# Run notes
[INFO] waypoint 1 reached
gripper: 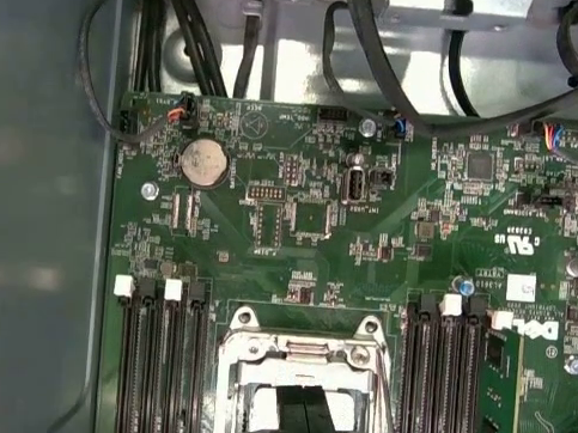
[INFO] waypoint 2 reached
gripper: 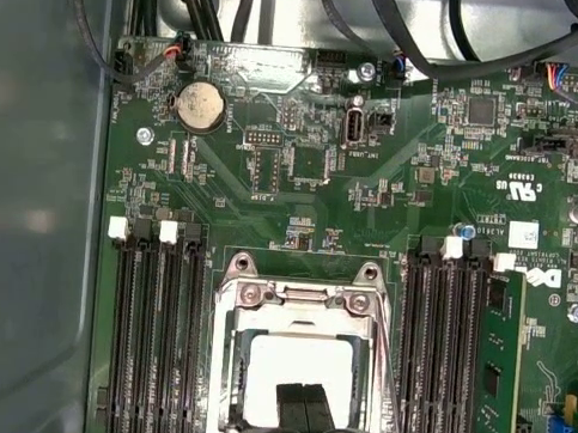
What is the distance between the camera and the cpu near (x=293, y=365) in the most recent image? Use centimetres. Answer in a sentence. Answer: It's 19.8cm away.
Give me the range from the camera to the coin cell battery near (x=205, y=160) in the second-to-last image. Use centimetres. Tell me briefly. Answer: Around 20.3cm.
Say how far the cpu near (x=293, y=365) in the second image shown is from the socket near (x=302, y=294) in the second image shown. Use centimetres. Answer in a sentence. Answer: It's about 2.9cm.
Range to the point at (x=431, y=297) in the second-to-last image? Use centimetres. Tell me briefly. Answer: 20.2cm or so.
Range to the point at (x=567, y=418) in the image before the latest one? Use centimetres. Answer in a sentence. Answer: It's roughly 21.5cm from the lens.
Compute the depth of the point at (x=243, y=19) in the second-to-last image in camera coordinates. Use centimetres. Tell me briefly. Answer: 22.7cm or so.
